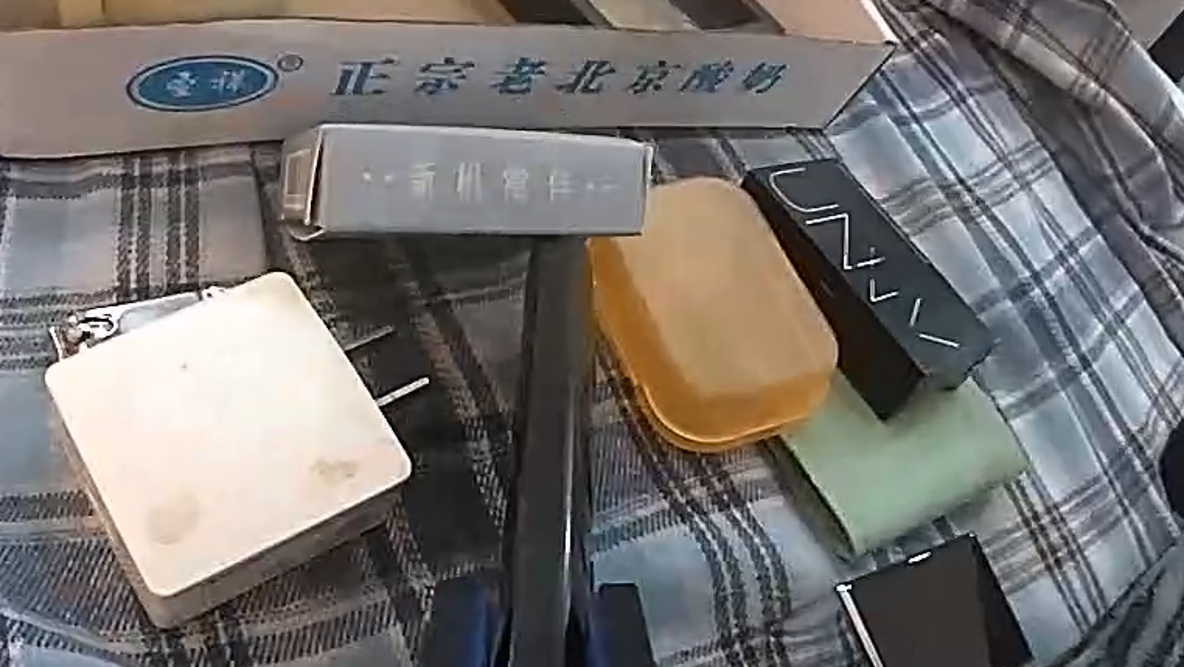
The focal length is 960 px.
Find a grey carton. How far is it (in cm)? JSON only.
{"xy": [473, 182], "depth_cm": 16.8}
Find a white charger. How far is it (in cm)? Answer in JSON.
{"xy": [224, 439], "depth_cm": 14.6}
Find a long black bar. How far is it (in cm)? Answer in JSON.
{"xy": [541, 439], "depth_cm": 13.9}
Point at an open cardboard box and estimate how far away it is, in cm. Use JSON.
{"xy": [410, 89], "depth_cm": 20.7}
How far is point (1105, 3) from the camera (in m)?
0.317
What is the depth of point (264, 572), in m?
0.149
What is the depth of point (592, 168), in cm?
17.7
